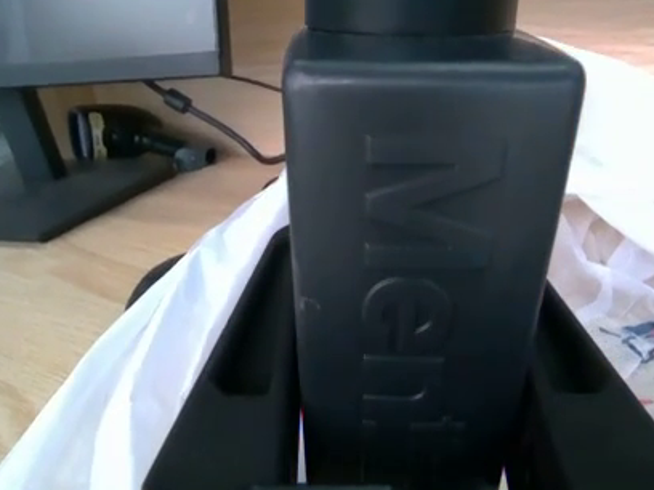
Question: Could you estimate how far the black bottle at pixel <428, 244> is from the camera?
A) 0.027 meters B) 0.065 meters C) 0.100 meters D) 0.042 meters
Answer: B) 0.065 meters

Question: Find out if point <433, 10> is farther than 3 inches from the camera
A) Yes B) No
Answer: B) No

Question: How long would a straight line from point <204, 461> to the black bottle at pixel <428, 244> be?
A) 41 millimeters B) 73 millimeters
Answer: A) 41 millimeters

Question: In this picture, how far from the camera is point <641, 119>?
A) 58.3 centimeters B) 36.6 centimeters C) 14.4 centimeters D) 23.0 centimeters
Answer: D) 23.0 centimeters

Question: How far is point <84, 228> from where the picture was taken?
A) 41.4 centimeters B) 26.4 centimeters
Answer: A) 41.4 centimeters

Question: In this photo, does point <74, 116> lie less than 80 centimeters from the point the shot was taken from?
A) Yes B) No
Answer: A) Yes

